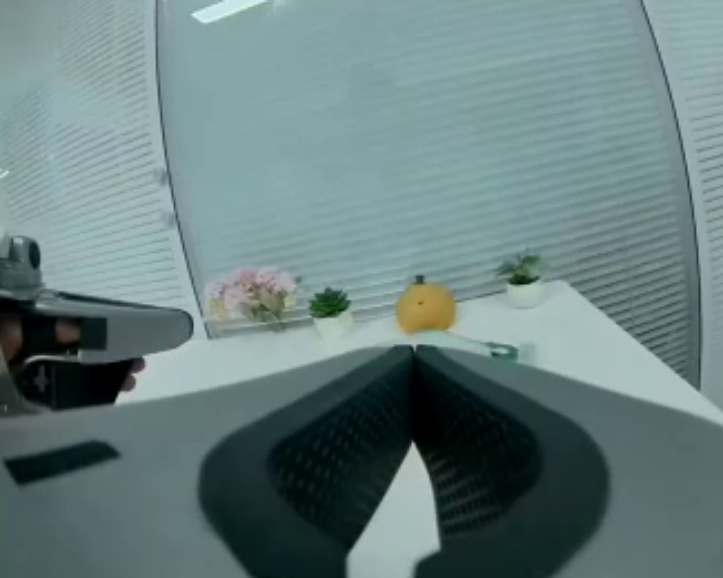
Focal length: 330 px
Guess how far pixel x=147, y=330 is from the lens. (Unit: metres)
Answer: Approximately 0.201 m.
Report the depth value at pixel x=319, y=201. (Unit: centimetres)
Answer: Approximately 62.7 cm.
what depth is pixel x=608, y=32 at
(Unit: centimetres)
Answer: Approximately 40.2 cm.
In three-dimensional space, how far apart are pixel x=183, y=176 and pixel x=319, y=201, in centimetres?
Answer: Approximately 32.0 cm.
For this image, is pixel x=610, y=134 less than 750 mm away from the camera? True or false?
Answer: True.
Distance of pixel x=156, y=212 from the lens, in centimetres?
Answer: Approximately 70.8 cm.
